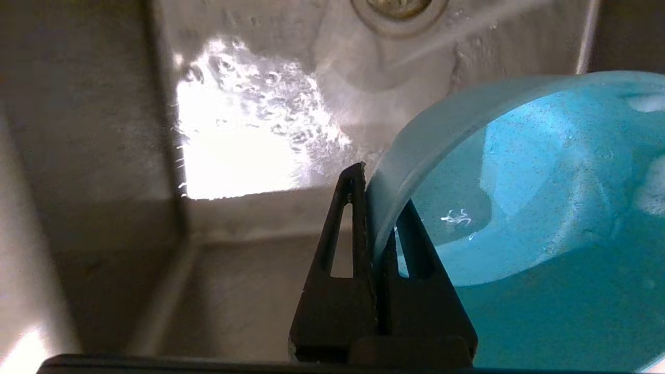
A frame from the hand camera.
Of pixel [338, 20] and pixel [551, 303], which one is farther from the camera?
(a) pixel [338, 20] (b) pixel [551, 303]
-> a
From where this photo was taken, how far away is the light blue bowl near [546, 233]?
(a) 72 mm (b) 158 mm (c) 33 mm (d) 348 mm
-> b
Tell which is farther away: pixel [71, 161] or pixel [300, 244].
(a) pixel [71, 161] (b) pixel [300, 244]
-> b
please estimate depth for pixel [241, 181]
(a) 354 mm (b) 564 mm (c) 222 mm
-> a
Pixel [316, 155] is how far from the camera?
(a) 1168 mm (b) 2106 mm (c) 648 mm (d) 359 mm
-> d
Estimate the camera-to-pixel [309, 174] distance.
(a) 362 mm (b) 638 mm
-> a
